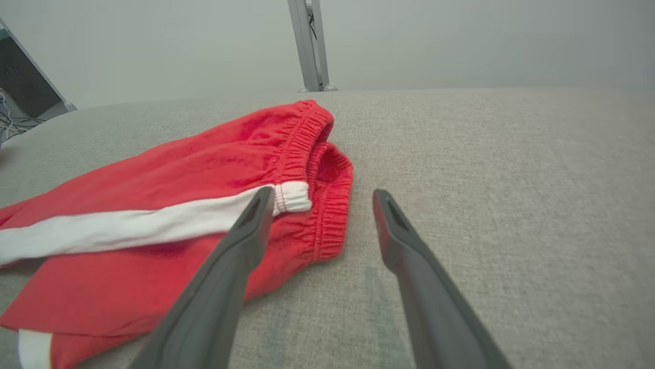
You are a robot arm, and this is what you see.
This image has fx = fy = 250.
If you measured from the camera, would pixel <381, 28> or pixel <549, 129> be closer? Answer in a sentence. The closer one is pixel <549, 129>.
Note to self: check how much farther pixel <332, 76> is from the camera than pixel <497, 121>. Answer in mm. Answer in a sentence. My estimate is 392mm.
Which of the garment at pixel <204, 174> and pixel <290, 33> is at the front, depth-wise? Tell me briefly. Should be the garment at pixel <204, 174>.
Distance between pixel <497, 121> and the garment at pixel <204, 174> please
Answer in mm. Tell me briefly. Roughly 255mm.
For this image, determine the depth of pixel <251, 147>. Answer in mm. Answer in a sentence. Pixel <251, 147> sits about 146mm away.
